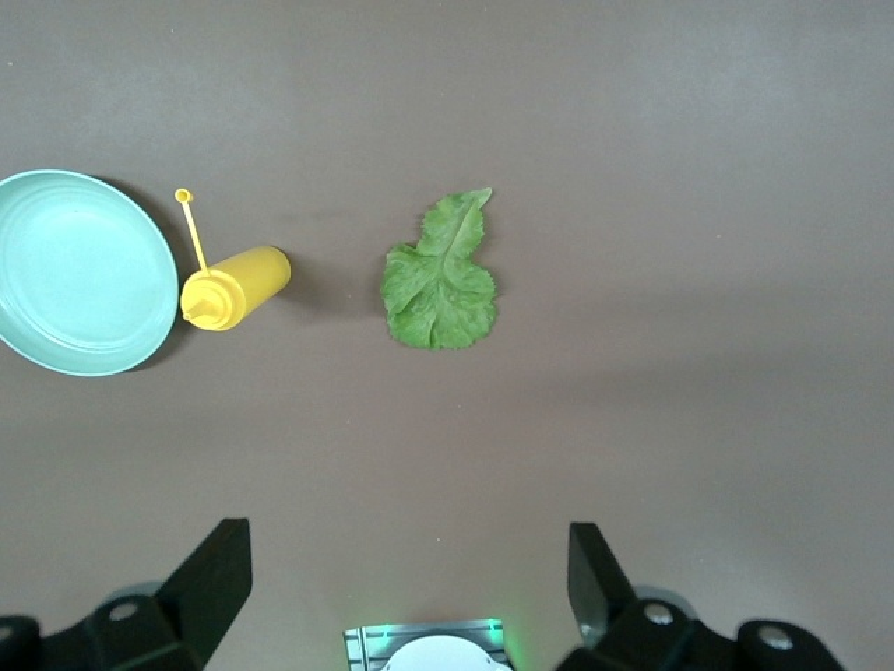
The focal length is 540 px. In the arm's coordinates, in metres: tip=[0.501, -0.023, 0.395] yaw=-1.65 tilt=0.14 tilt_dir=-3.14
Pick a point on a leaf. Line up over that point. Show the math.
Leaf: pixel (439, 297)
Spot straight below the gripper: (430, 299)
Offset right in the image ≈ 0.009 m
Offset up in the image ≈ 0.002 m
Image right, in the arm's axes = (cos(yaw), sin(yaw)) = (cos(-1.65), sin(-1.65)) = (-0.079, -0.997)
Image up, in the arm's axes = (-sin(yaw), cos(yaw)) = (0.997, -0.079)
Move = offset right × image right + offset up × image up = 0.009 × (-0.079, -0.997) + 0.002 × (0.997, -0.079) = (0.001, -0.009) m
Target = tip + move = (0.501, -0.023) + (0.001, -0.009) = (0.502, -0.032) m
Length of the move = √(0.001² + (-0.009)²) = 0.009 m
Lined up before moving (within 0.02 m)? 0.009 < 0.02, so yes
